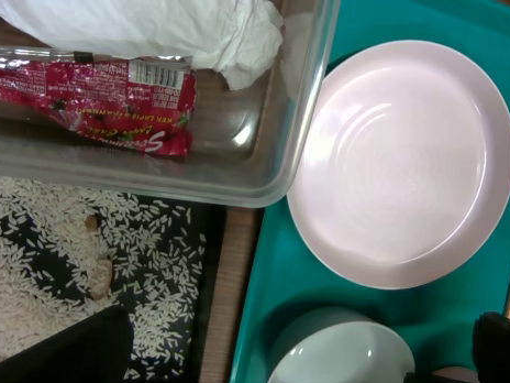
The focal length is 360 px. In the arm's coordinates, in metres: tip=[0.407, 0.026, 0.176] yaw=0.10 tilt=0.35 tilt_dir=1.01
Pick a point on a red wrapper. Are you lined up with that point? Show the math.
Red wrapper: at (121, 100)
Going straight down, the gripper lands at: (251, 202)
Offset right in the image ≈ -0.082 m
Offset up in the image ≈ 0.071 m
Image right, in the arm's axes = (cos(yaw), sin(yaw)) = (cos(0.10), sin(0.10)) = (0.995, 0.100)
Image up, in the arm's axes = (-sin(yaw), cos(yaw)) = (-0.100, 0.995)
Move = offset right × image right + offset up × image up = -0.082 × (0.995, 0.100) + 0.071 × (-0.100, 0.995) = (-0.089, 0.062) m
Target = tip + move = (0.407, 0.026) + (-0.089, 0.062) = (0.318, 0.088) m
Distance to move = √((-0.089)² + 0.062²) = 0.108 m
Lined up (within 0.02 m)? 0.108 ≥ 0.02, so no
